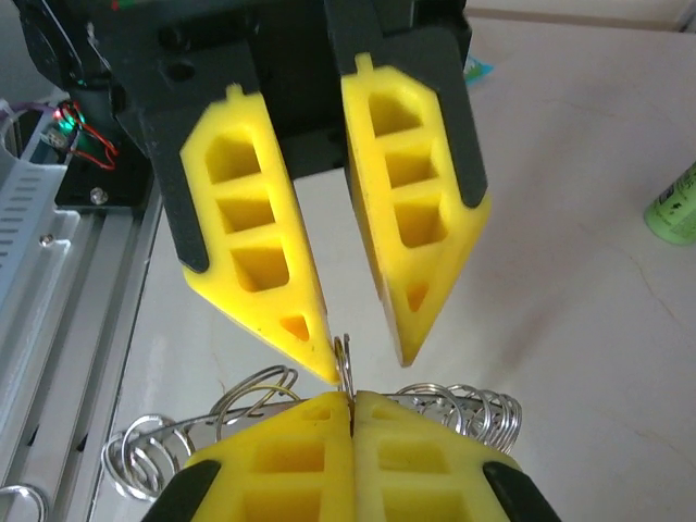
- how far away is the surface at (411, 58) from the camera in this shot
Answer in cm.
- 9.4 centimeters.
- Depth check: which is nearer the camera, the surface at (413, 276) or the surface at (59, 373)?
- The surface at (413, 276).
- Camera distance of the surface at (649, 23)? Answer in cm.
- 65.9 centimeters.
- How far is the surface at (303, 144) from where the picture was taken? Answer in cm.
- 13.2 centimeters.
- Distance, the surface at (37, 265) to the surface at (411, 58)? Answer in cm.
- 33.5 centimeters.
- What depth does the camera see the surface at (169, 371) at? Answer in cm.
- 28.4 centimeters.
